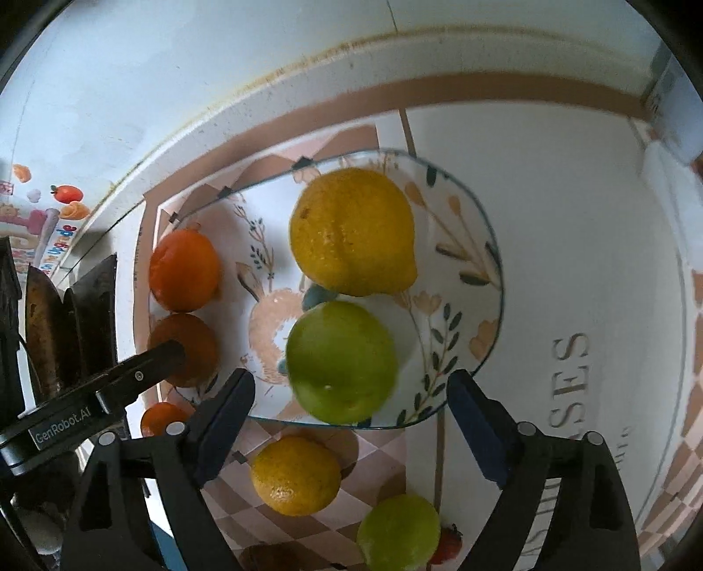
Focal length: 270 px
Operator: Along the camera axes (x right, y down, z forward), how far is the lemon from the camera in each direction? Give signed values in cm.
Robot: (0.1, -2.7, 10.7)
Operator: Give the 3D coordinates of the green lime relative to the camera origin, in cm, with the axis convention x right, y down, z forward.
Robot: (-0.4, 2.9, 11.9)
